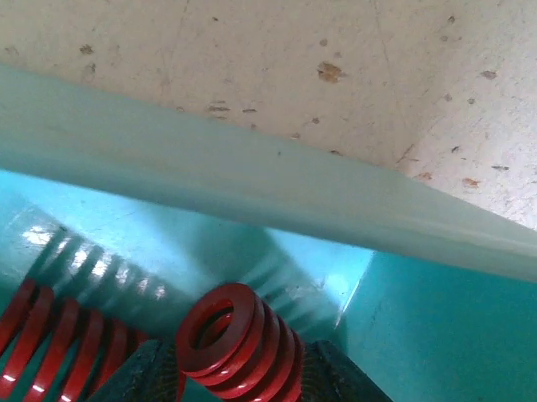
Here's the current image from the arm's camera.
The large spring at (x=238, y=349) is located 0.3 centimeters from the end effector's fingertips.
